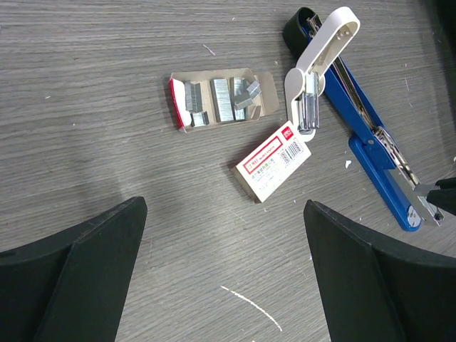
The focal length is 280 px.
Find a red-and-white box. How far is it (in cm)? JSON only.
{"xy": [274, 161], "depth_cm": 23.5}
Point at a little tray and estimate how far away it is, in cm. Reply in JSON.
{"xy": [267, 81], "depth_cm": 24.0}
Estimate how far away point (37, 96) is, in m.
0.174
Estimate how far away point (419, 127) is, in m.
0.363
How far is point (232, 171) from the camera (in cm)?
23.1
